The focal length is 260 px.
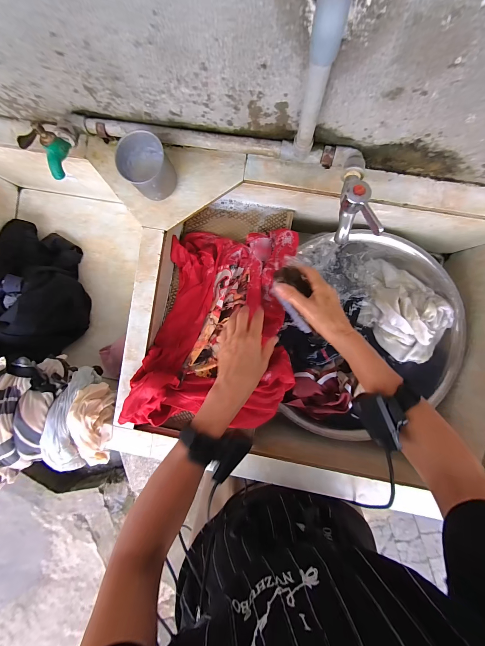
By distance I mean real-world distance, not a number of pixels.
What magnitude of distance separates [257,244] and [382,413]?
1.122ft

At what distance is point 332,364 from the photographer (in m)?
0.520

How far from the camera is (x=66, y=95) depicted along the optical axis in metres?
0.362

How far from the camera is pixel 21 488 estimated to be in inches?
53.66

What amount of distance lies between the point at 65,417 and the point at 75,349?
0.275 m

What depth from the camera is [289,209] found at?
49.7 cm

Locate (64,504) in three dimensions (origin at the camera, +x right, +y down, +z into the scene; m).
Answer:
(-0.947, 0.970, 1.360)

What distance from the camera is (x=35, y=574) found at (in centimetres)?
143.9

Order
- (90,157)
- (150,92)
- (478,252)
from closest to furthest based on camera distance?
(150,92) < (90,157) < (478,252)

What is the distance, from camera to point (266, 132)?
362 mm

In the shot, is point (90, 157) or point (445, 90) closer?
point (445, 90)

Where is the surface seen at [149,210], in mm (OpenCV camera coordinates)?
(-155, -188, 426)

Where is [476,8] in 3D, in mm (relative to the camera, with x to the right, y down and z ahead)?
(170, -228, 185)

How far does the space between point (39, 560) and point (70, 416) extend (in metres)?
1.773

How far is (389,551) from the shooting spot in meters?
1.239

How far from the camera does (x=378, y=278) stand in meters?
0.536

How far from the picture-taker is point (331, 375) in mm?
519

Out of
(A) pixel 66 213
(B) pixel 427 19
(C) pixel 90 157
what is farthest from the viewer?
(A) pixel 66 213

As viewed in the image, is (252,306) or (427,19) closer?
(427,19)

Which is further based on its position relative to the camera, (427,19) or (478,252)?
(478,252)

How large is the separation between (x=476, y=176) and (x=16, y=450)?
0.824 metres

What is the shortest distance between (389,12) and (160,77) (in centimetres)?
23.7

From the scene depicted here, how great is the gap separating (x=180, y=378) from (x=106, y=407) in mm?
144
